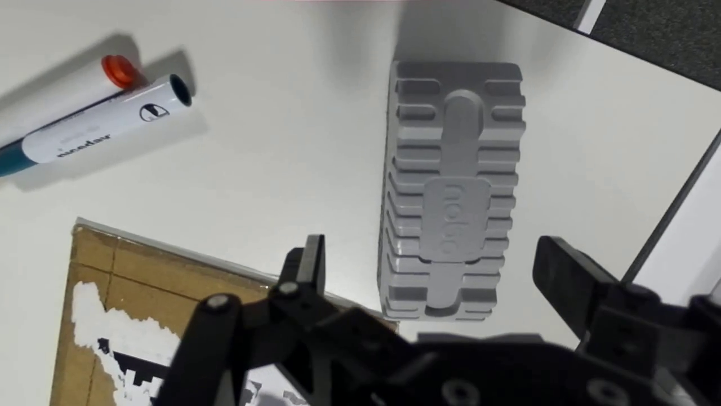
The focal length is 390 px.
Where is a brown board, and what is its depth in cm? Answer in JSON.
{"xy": [164, 276], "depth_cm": 24.4}
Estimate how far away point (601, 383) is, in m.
0.074
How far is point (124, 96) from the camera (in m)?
0.197
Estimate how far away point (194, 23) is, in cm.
20.0
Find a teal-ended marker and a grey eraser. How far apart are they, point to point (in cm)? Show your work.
Teal-ended marker: pixel (107, 120), depth ≈ 19.9 cm
Grey eraser: pixel (450, 192), depth ≈ 17.0 cm
Offset across the image ≈ 17.4 cm
Depth offset = 19.9 − 17.0 = 2.9 cm
Straight-line distance = √(offset across the image² + depth offset²) = √(17.4² + 2.9²) = 17.6 cm
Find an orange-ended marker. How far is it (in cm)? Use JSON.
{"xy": [62, 98], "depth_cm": 19.8}
